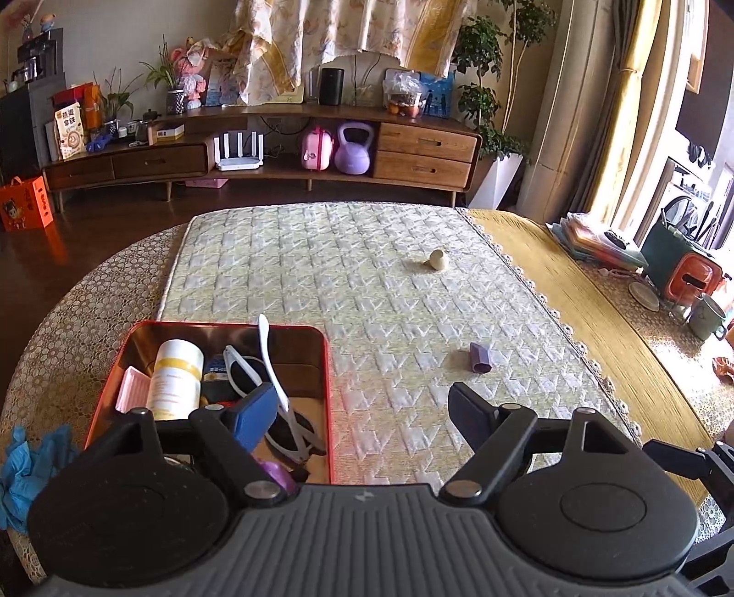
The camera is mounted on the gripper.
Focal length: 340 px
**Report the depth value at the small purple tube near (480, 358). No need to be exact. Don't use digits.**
thirty-five centimetres

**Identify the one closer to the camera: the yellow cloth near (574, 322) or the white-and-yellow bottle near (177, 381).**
the white-and-yellow bottle

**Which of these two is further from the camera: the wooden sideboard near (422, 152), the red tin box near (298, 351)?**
the wooden sideboard

